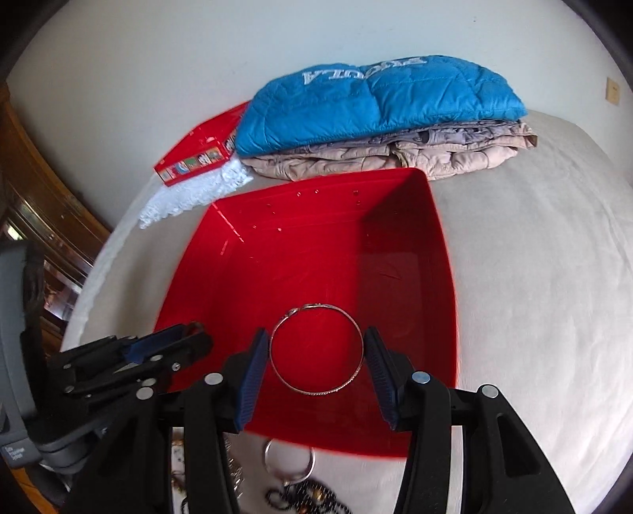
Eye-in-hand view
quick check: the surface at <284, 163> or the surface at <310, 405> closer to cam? the surface at <310, 405>
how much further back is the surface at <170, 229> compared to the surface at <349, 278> 18.0 centimetres
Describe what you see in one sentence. Black gripper fingers hold a thin silver-coloured ring-shaped piece of jewellery over a red tray on a pale cloth-covered surface, with folded puffy items stacked behind it and more jewellery in front.
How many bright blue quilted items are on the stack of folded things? Just one
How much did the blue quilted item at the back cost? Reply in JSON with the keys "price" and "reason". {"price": null, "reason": "I can't tell what it cost from the photo; no price is visible."}
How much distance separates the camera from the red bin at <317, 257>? 26.8 centimetres
